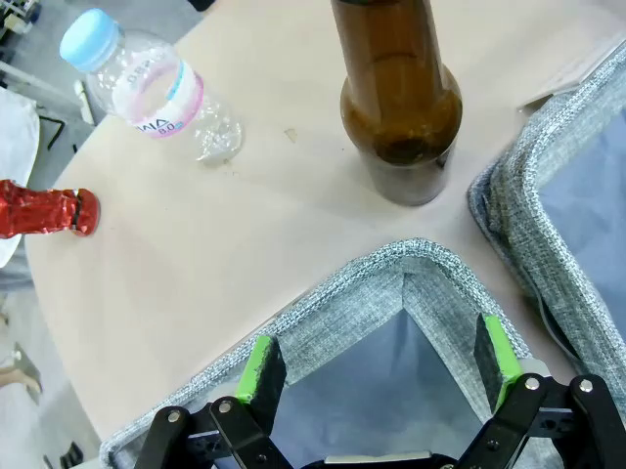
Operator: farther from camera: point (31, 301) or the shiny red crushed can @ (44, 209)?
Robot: Point (31, 301) is deeper.
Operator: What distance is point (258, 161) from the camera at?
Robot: Estimated at 11.1 in.
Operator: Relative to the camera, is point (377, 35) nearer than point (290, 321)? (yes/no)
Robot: Yes.
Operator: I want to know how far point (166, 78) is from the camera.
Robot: 7.1 in.
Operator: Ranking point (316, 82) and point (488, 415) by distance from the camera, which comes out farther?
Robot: It would be point (316, 82).
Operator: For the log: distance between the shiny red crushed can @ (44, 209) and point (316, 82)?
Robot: Estimated: 11.0 in.
